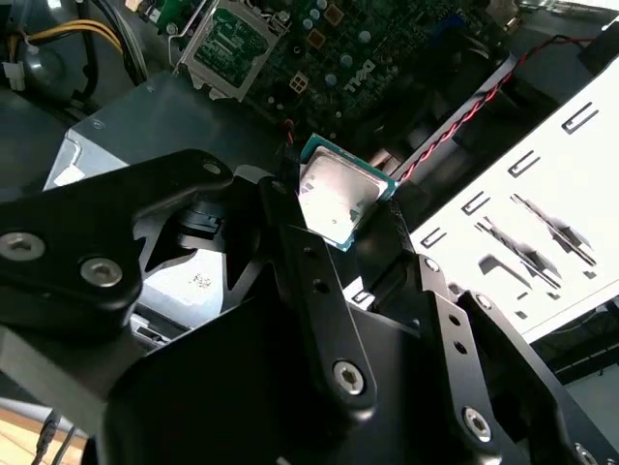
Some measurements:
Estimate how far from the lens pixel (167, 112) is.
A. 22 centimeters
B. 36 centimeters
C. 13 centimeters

A.

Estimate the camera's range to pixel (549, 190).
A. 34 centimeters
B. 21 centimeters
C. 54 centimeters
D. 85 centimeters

A.

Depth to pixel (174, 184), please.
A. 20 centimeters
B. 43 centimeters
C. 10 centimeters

C.

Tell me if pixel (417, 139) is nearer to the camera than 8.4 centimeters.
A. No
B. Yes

A.

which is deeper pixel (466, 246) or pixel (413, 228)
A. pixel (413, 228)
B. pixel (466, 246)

B.

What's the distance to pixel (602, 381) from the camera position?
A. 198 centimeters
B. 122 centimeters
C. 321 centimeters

B.

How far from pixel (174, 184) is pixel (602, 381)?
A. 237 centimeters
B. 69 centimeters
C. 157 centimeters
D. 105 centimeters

C.

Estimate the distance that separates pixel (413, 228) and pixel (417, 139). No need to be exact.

4 centimeters

